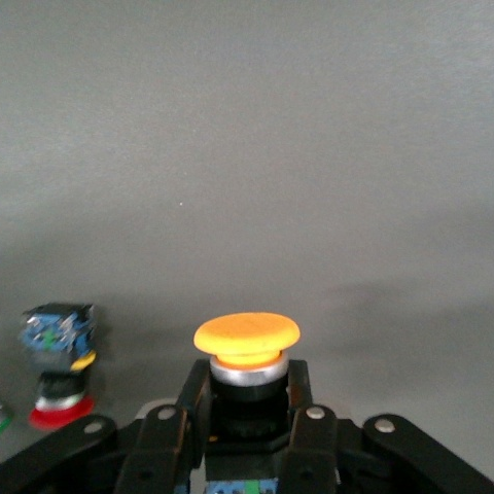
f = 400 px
1. depth from camera for the orange-yellow cap at x=246, y=340
(a) 23.4 centimeters
(b) 13.9 centimeters
(c) 39.2 centimeters
(d) 8.3 centimeters
(b)
2. How about the orange-yellow cap at x=246, y=340, does it exceed 8 centimeters across?
(a) Yes
(b) No
(b)
